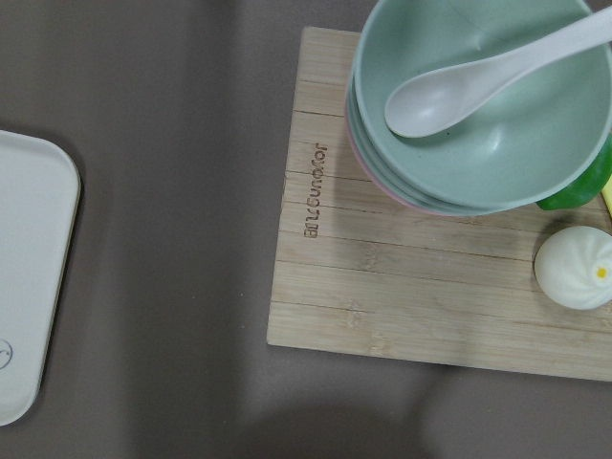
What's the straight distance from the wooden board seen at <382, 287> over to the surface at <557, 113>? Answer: ~16.0 centimetres
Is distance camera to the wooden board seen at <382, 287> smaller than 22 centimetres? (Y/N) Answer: N
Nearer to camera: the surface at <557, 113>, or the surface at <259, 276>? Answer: the surface at <557, 113>
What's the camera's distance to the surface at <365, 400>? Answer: ~34.8 centimetres
